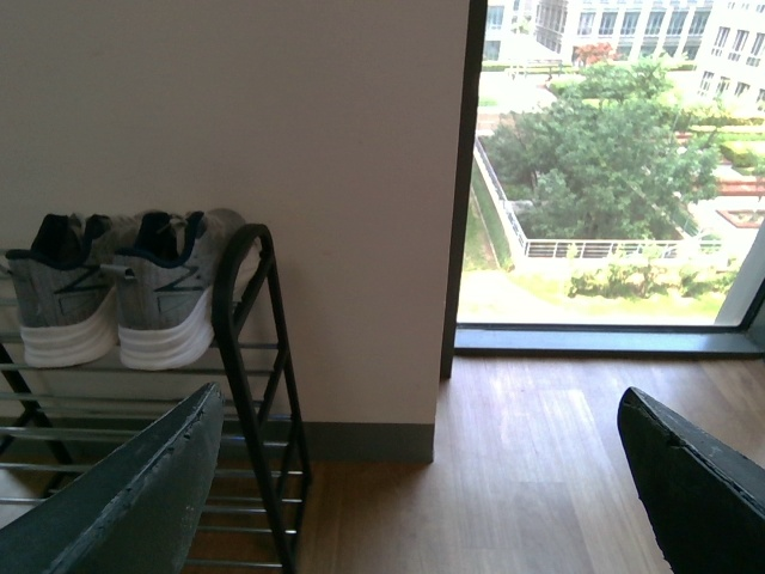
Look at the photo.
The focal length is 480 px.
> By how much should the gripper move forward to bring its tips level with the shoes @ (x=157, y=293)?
The shoes @ (x=157, y=293) is 289 millimeters ahead.
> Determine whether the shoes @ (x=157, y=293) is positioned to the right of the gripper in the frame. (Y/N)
N
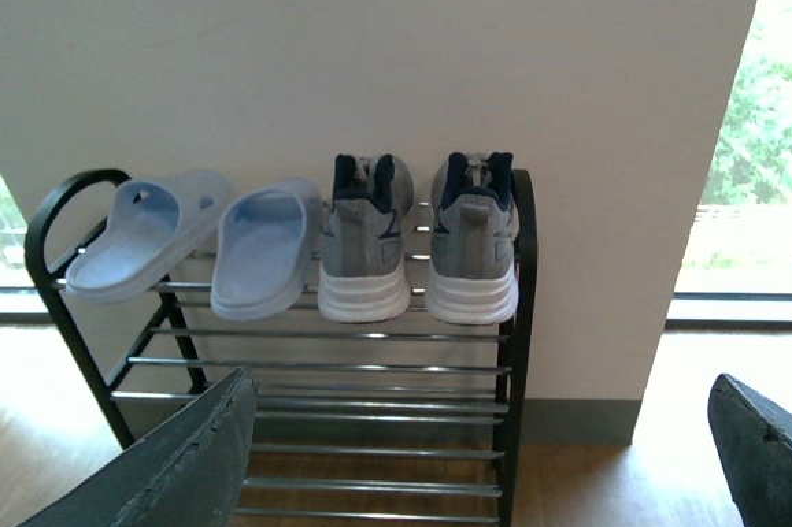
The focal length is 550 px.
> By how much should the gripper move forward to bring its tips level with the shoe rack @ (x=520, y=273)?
The shoe rack @ (x=520, y=273) is 314 millimeters ahead.
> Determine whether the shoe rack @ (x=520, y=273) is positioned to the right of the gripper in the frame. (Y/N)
Y
